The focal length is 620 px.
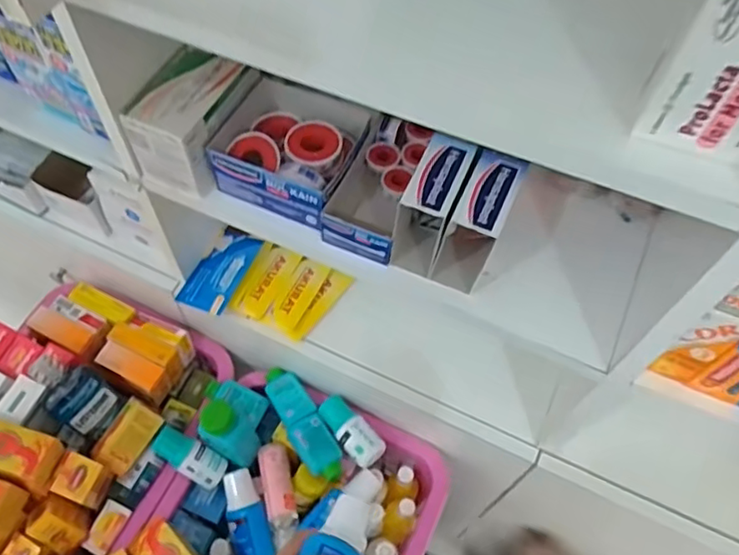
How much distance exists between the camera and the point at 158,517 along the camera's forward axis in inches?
28.28

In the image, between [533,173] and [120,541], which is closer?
[533,173]

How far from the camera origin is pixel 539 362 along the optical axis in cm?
74.5

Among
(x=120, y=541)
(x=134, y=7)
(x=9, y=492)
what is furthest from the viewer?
(x=120, y=541)

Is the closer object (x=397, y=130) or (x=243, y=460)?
(x=397, y=130)

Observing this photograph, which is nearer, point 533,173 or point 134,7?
point 134,7

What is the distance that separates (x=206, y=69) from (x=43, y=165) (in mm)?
398

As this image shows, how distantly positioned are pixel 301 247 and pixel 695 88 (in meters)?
0.543

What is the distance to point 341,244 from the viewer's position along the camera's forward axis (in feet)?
1.838

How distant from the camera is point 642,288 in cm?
56.6

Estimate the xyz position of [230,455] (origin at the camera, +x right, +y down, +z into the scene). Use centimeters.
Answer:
(-17.5, 22.4, 76.4)

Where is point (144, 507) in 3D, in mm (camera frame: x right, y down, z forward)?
(-278, 283, 741)

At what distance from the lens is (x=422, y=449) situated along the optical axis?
2.564ft

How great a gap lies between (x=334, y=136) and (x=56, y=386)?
45.7 centimetres

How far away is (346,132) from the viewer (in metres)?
0.611

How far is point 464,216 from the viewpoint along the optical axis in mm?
488

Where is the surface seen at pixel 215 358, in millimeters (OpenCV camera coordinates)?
(-216, 114, 853)

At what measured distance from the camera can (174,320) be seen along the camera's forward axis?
0.881 metres

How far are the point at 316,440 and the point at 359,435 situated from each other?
0.183 ft

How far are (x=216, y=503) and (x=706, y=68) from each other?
696 mm

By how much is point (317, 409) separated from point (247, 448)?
0.335ft

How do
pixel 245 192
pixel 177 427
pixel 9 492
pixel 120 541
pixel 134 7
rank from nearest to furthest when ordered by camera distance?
pixel 134 7
pixel 245 192
pixel 9 492
pixel 120 541
pixel 177 427

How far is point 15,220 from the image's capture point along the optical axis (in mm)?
1216
